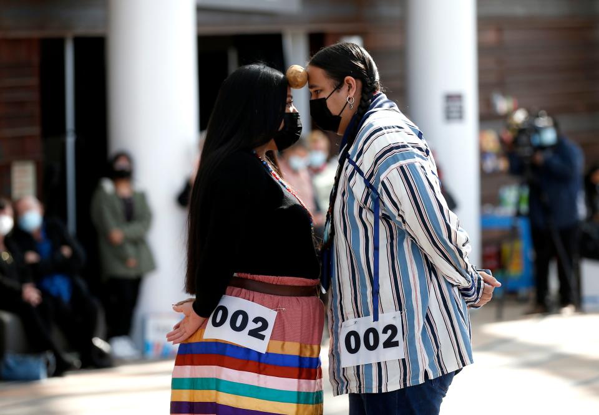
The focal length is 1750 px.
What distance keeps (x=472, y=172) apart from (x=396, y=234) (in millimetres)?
12710

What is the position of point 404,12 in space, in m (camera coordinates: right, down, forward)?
(1.08, -2.01, 18.03)

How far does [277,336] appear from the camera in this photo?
529cm

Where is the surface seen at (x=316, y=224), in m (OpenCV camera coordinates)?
(0.15, 0.14, 15.24)

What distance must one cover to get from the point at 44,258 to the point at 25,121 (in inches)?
168

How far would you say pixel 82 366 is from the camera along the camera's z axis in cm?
1299

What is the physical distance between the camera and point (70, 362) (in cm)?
1258

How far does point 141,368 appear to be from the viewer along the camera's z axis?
42.9ft

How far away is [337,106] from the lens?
535cm

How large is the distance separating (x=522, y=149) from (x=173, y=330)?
11015 mm

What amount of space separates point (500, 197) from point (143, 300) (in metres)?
8.07

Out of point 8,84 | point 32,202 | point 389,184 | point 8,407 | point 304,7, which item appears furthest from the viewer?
point 304,7

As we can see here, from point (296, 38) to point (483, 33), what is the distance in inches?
115

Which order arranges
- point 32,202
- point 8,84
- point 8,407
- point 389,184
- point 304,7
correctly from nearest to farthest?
point 389,184 < point 8,407 < point 32,202 < point 8,84 < point 304,7

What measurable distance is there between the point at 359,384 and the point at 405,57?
13.6 meters

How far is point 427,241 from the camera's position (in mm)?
4867

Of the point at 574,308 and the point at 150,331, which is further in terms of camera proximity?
the point at 574,308

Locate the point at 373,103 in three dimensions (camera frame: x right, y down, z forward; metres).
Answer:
(0.22, -0.32, 5.28)

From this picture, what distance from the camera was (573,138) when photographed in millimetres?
22656

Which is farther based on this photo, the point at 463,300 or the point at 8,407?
the point at 8,407

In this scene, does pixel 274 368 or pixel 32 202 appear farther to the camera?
pixel 32 202

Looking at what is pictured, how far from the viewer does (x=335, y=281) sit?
5219 mm

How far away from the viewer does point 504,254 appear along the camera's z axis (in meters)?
19.0
